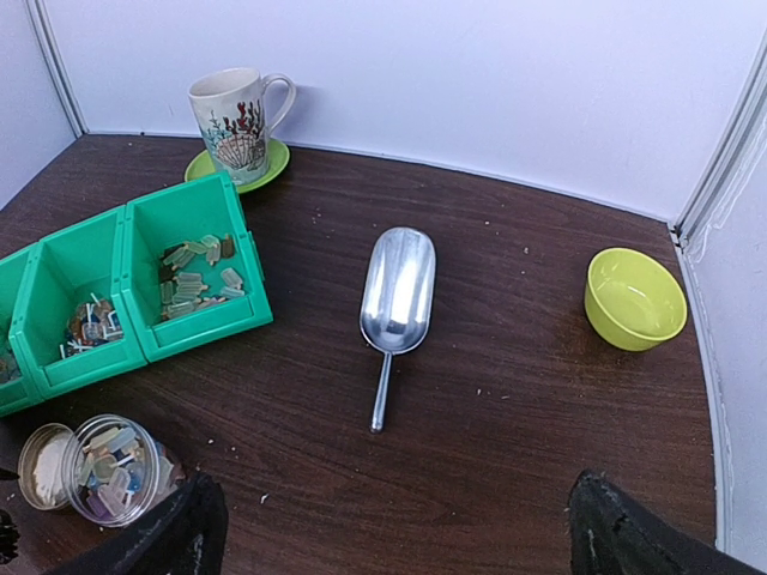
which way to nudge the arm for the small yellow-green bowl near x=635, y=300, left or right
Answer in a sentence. Compared with the jaws, the small yellow-green bowl near x=635, y=300 is off to the right.
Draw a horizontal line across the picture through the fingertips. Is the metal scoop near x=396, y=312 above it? Yes.
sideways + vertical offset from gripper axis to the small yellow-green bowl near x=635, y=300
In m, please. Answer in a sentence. The alignment correction needed for the small yellow-green bowl near x=635, y=300 in the end effector's frame is 0.260 m to the right and 0.080 m down.
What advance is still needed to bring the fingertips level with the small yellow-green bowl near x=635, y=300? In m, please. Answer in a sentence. Measured along the approach axis, the fingertips are short of the small yellow-green bowl near x=635, y=300 by 0.279 m.
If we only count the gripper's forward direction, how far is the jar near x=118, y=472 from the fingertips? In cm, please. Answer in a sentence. Moving straight along its axis, the tool tip reaches the level of the jar near x=118, y=472 after 9.0 cm.
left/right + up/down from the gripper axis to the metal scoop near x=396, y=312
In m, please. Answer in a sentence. To line the gripper up with the metal scoop near x=396, y=312 in its own frame, it should move 0.003 m to the right and 0.068 m down.
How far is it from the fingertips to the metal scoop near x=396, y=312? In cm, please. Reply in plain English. Straight-line range from the fingertips to the metal scoop near x=396, y=312: 24.5 cm.
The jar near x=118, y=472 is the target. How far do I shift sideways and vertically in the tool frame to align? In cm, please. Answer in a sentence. The in-plane displacement from the gripper axis to the jar near x=118, y=472 amounts to 19.8 cm to the left and 12.8 cm down.
